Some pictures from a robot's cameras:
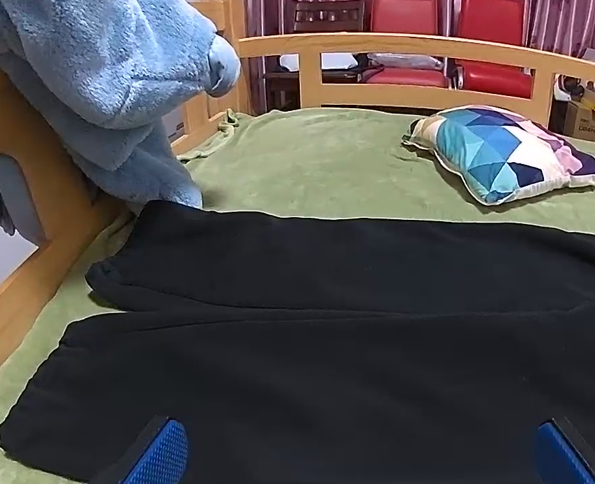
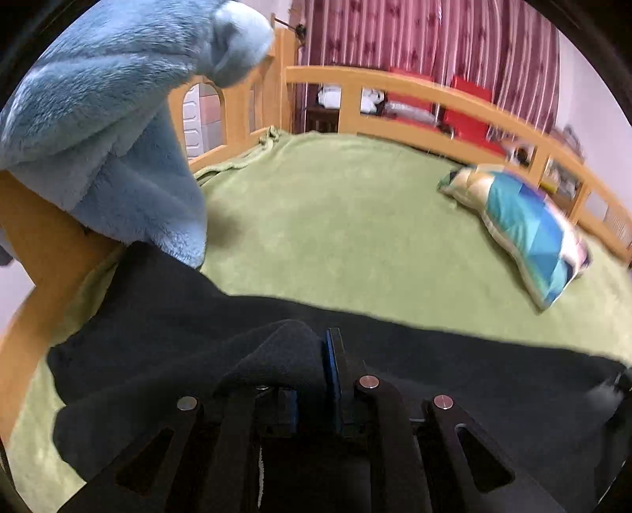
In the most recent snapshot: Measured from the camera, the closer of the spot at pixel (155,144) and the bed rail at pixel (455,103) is the spot at pixel (155,144).
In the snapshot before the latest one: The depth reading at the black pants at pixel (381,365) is 37.9 cm.
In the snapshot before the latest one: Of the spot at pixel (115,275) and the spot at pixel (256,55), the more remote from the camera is the spot at pixel (256,55).
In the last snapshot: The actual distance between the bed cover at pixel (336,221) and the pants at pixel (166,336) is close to 27.9 cm.
